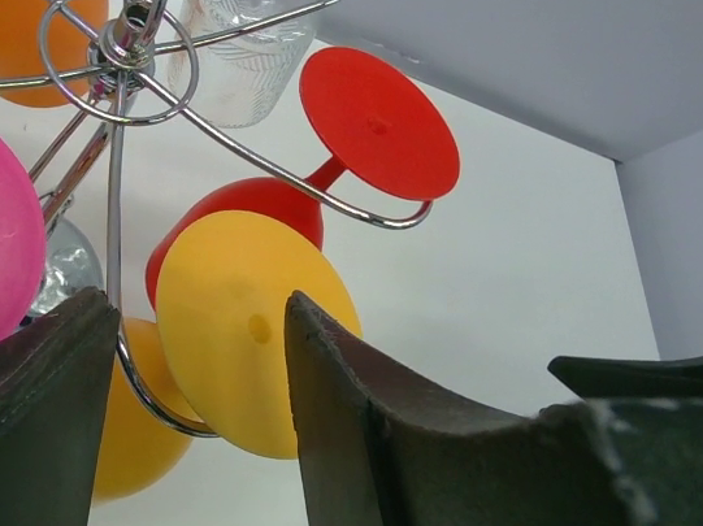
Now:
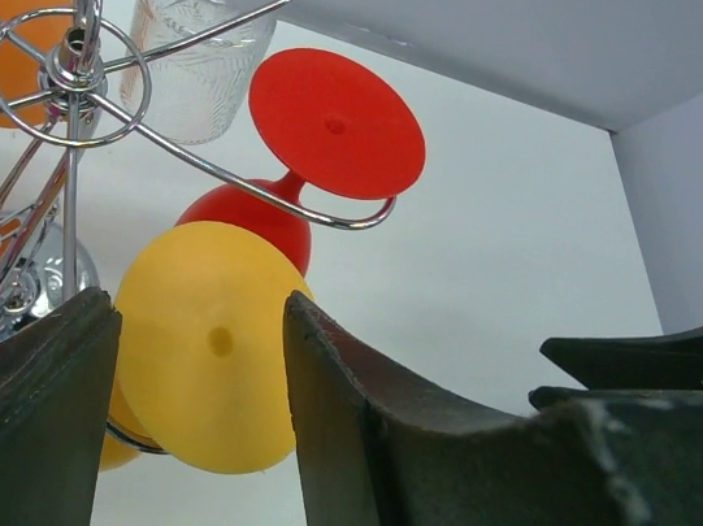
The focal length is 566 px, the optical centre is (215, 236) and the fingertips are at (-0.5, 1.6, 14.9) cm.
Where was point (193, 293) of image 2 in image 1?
[230, 278]
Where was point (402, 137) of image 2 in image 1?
[438, 142]
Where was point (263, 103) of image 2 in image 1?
[311, 93]
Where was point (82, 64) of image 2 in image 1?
[142, 39]
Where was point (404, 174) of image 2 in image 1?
[442, 179]
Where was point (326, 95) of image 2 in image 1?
[369, 93]
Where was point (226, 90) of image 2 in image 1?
[269, 82]
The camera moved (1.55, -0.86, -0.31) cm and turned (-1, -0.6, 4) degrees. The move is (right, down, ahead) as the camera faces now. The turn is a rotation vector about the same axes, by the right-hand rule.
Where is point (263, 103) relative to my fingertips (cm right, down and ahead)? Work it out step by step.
Match in image 1: (311, 93)
Lens distortion: small
Corrected for the turn = (311, 93) rotated by (1, 0.6, -4) degrees = (307, 76)
Disparity in x = 307 − 263 = 44 px
Pixels from centre = 307 − 215 = 92 px
Depth = (focal length × move right − pixels from centre × move ahead) ÷ disparity = (566 × 1.55 − 92 × (-0.31)) ÷ 44 = (877.3 − (-28.52)) ÷ 44 = 905.82 ÷ 44 = 20.6 cm
Right of the camera = (x − centre x) × depth ÷ focal length = (263 − 215) × 20.6 ÷ 566 = 1.7 cm
Down from the camera = (y − centre y) × depth ÷ focal length = (103 − 236) × 20.6 ÷ 566 = -4.8 cm
Offset = (right, down, depth) − fingertips = (1.7, -4.8, 20.6) − (-0.5, 1.6, 14.9) = (2.2, -6.4, 5.7) cm
Would the fingertips close on that exact spot? no
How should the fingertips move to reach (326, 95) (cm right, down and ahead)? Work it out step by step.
Match in image 1: (369, 93)
Lens distortion: small
Corrected for the turn = (369, 93) rotated by (1, 0.6, -4) degrees = (365, 71)
Disparity in x = 365 − 326 = 39 px
Pixels from centre = 365 − 215 = 150 px
Depth = (focal length × move right − pixels from centre × move ahead) ÷ disparity = (566 × 1.55 − 150 × (-0.31)) ÷ 39 = (877.3 − (-46.5)) ÷ 39 = 923.8 ÷ 39 = 23.7 cm
Right of the camera = (x − centre x) × depth ÷ focal length = (326 − 215) × 23.7 ÷ 566 = 4.6 cm
Down from the camera = (y − centre y) × depth ÷ focal length = (95 − 236) × 23.7 ÷ 566 = -5.9 cm
Offset = (right, down, depth) − fingertips = (4.6, -5.9, 23.7) − (-0.5, 1.6, 14.9) = (5.1, -7.5, 8.8) cm
Would the fingertips close on that exact spot? no
